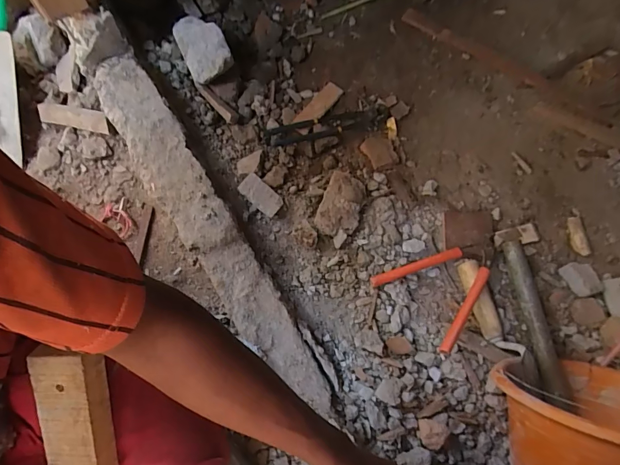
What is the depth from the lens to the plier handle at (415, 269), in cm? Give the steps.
Edge pixels: (370, 283), (462, 251)
Real size parallel to the image plane ≈ 15.8 cm
Apparent size = √((462 - 370)² + (283 - 251)²) = 97 px
Focal length ≈ 390 px
Distance from the camera = focal length × real size / apparent size = 390 × 15.8 / 97 = 63.5 cm
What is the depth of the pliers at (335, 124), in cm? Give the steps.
Edge pixels: (266, 139), (390, 115)
Real size parallel to the image plane ≈ 22.3 cm
Apparent size = √((390 - 266)² + (139 - 115)²) = 126 px
Distance from the camera = focal length × real size / apparent size = 390 × 22.3 / 126 = 69.0 cm
